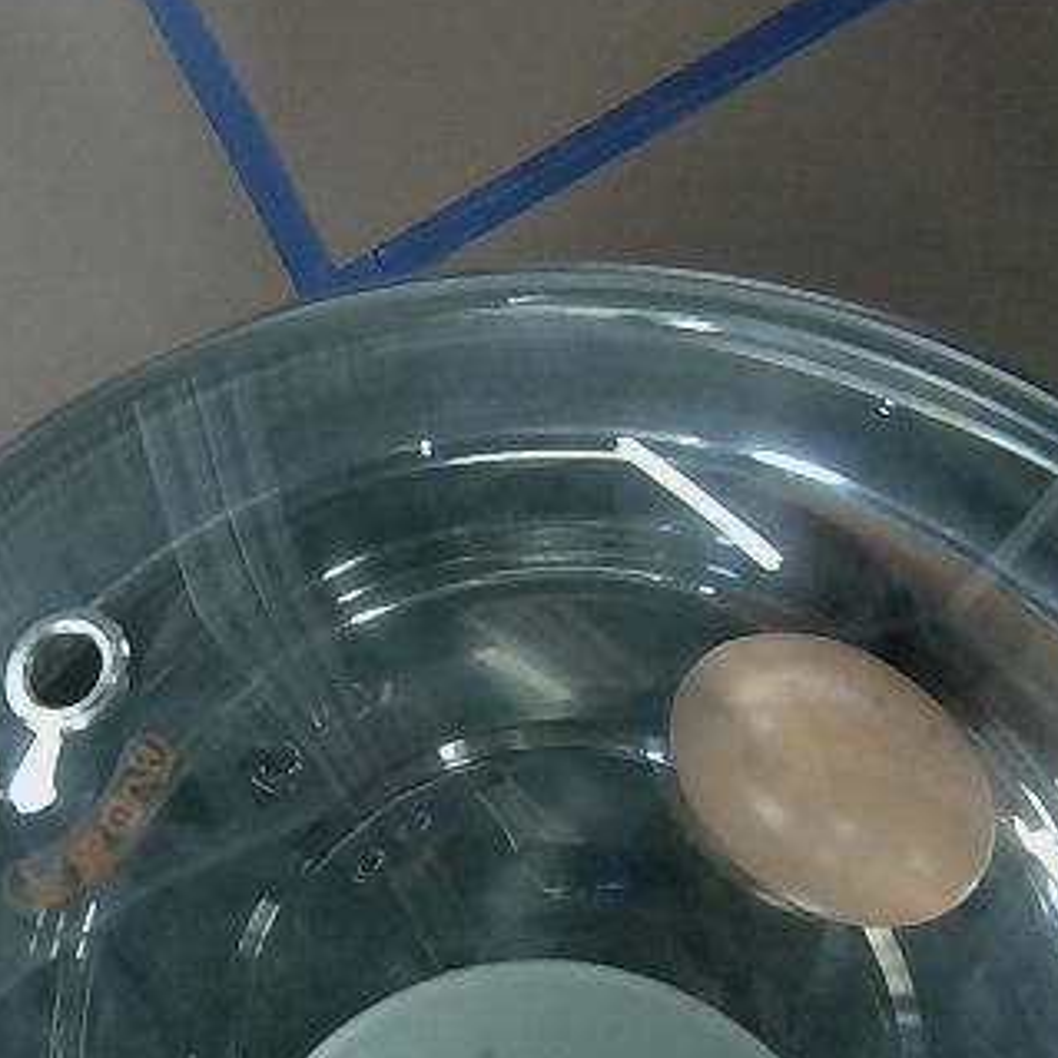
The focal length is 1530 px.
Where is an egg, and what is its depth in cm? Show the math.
Location: (834, 784)
Edge pixels: (687, 674), (971, 887)
Apparent size = √((971 - 687)² + (887 - 674)²) = 355 px
Actual size ≈ 5.7 cm
Depth = focal length · actual size / apparent size = 1530 · 5.7 / 355 = 24.6 cm
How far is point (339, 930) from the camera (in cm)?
28.7
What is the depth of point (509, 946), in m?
0.29
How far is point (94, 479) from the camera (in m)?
0.21
